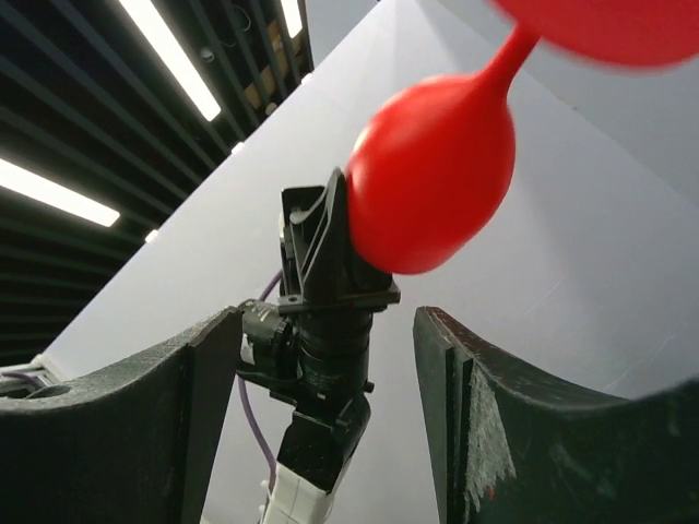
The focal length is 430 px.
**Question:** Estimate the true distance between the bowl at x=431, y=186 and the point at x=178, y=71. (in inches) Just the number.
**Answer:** 98.9

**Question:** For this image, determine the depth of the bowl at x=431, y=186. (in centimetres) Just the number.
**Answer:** 18.0

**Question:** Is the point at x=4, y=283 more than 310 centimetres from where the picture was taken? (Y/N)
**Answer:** N

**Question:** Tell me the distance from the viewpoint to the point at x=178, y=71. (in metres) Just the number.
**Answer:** 2.276

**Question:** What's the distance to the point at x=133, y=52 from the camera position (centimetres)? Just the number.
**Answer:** 203.9

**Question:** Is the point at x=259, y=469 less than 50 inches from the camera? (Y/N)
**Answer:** Y

